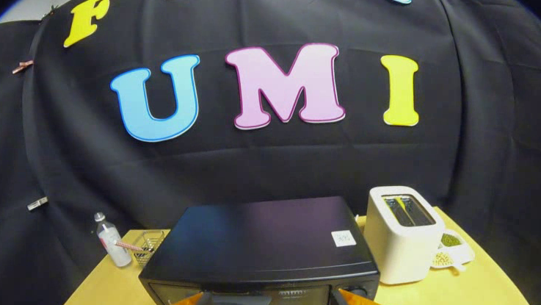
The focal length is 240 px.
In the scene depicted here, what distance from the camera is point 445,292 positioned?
1.000 ft

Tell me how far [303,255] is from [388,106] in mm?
736

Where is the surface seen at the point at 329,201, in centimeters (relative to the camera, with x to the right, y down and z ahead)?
(11.1, 10.0, 42.9)

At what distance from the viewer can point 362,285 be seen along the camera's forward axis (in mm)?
231

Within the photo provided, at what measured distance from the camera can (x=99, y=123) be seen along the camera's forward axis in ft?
2.46

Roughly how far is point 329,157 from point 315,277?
619mm

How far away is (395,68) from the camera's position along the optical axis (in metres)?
0.77

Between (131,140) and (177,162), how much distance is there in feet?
0.69

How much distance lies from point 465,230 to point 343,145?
75.1 centimetres

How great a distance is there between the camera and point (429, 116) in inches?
31.66

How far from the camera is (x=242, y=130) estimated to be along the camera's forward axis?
798mm

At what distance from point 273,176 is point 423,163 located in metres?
0.61

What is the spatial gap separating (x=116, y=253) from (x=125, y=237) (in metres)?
0.24

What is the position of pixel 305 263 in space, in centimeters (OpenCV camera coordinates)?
(4.4, 15.4, 26.3)

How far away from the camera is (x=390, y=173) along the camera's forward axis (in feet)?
2.75

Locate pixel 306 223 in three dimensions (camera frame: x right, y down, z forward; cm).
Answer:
(5.7, 12.5, 36.0)

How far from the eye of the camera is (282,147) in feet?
2.66

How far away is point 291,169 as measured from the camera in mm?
823

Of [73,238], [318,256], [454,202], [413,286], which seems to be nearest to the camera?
[318,256]

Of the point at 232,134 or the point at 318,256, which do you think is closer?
the point at 318,256

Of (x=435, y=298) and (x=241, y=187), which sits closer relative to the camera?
(x=435, y=298)

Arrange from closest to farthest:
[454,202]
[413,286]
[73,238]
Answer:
[413,286] < [73,238] < [454,202]

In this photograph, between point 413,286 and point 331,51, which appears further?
point 331,51
